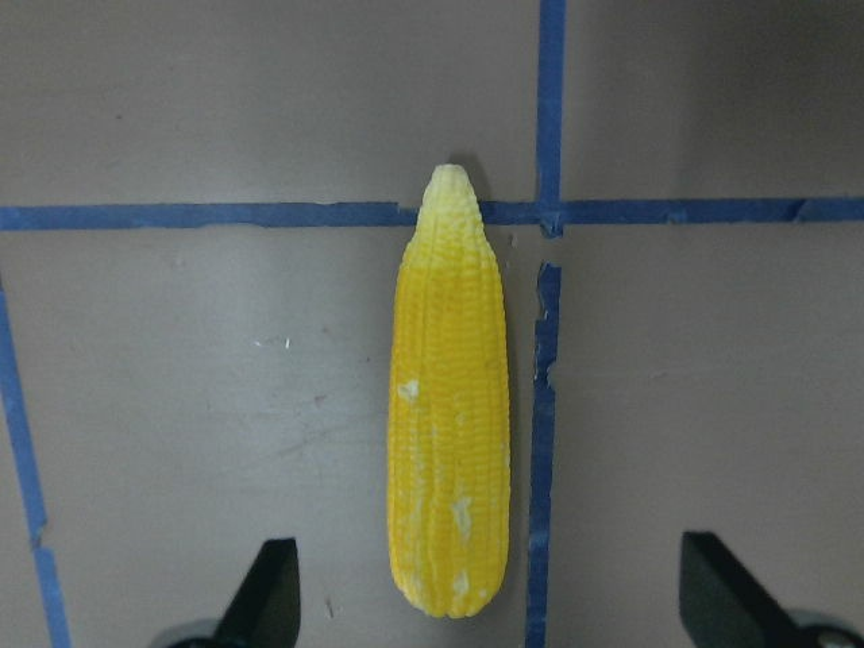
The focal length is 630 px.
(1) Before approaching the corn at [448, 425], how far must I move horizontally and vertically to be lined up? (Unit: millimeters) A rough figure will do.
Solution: left 8 mm, up 13 mm
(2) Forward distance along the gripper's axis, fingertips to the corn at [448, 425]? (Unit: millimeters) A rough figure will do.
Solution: 72 mm
